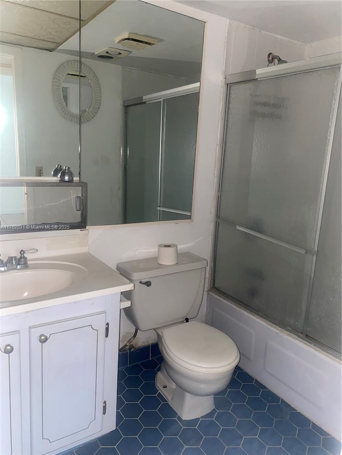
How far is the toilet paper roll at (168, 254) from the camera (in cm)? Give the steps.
Edge pixels: (167, 243), (167, 265)
Real size ~ 12.3 cm
Size in pixels = 265 - 243 = 22 px
Focal length ~ 350 px
Depth = focal length * real size / size in pixels = 350 * 12.3 / 22 = 195.7 cm
